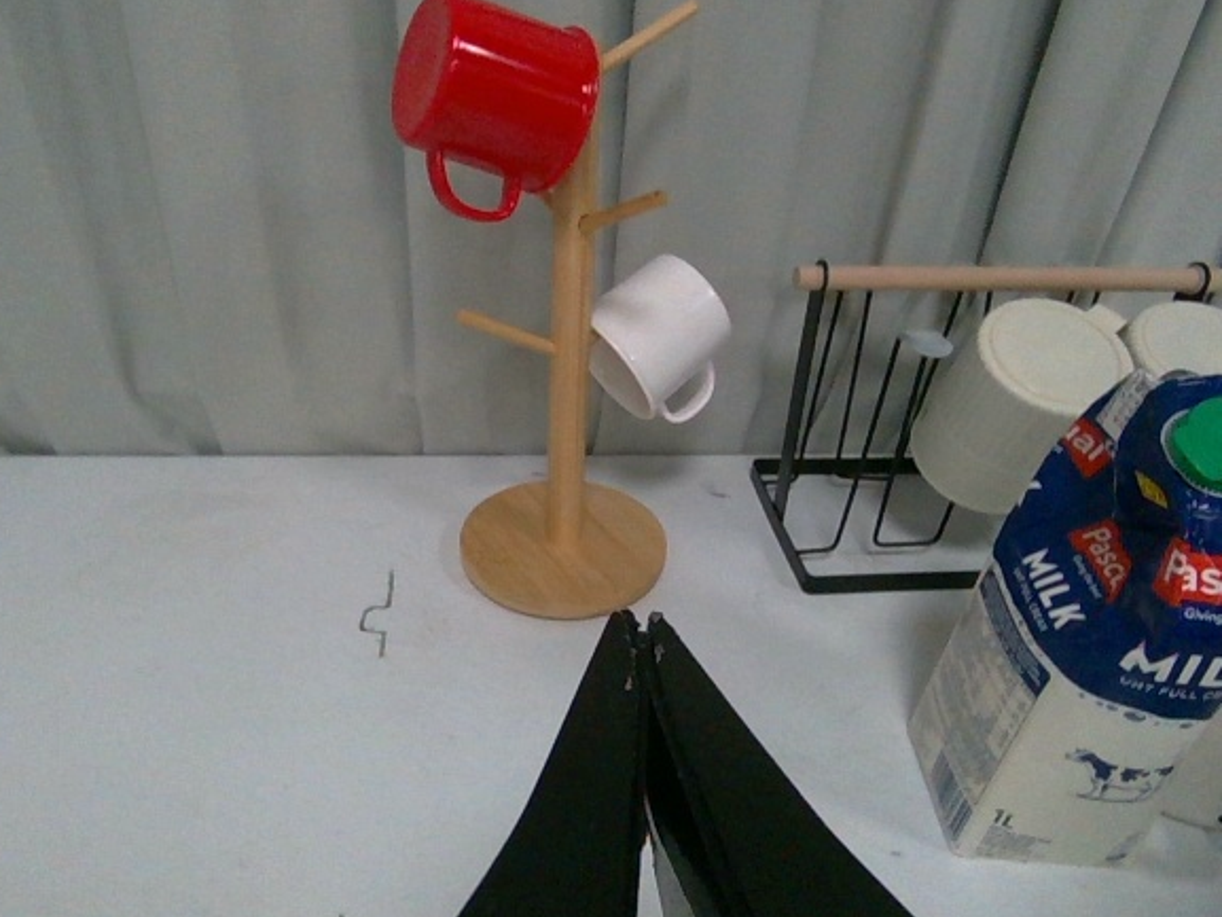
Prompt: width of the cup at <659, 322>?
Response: Looks like 8.2 centimeters.

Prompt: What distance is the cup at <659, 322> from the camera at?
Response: I'd say 44.9 centimeters.

